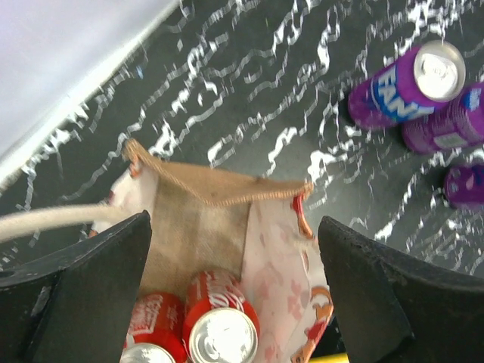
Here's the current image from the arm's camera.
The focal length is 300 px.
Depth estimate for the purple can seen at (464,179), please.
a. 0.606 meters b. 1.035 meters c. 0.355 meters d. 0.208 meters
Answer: c
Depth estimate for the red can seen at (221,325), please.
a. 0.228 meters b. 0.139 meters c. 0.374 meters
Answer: a
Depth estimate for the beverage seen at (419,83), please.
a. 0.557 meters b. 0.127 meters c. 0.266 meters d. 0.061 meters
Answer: c
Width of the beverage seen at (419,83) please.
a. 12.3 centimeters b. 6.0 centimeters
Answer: b
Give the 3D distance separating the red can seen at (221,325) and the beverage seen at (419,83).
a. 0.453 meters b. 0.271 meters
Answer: b
